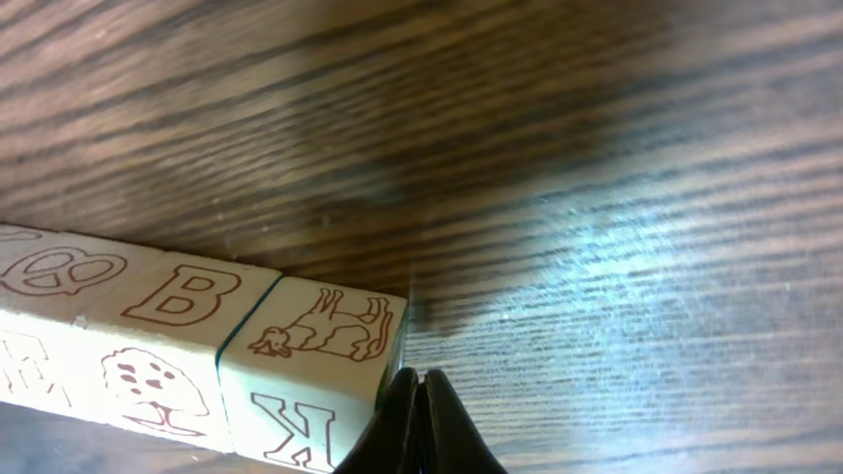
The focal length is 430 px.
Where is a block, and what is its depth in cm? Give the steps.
Position in the image: (308, 360)
Edge pixels: (222, 359), (380, 389)
Span in the image = √((380 − 222)² + (389 − 359)²) = 161 px
Real span ≈ 3.0 cm
Depth = focal length × real span ÷ span in the image = 430 × 3.0 ÷ 161 = 8.0 cm
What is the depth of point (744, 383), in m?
0.094
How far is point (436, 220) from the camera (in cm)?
8.7
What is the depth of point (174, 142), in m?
0.090
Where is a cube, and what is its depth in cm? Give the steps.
Position in the image: (62, 269)
Edge pixels: (49, 410), (82, 236)
Span in the image = √((82 − 49)² + (410 − 236)²) = 177 px
Real span ≈ 4.1 cm
Depth = focal length × real span ÷ span in the image = 430 × 4.1 ÷ 177 = 10.0 cm
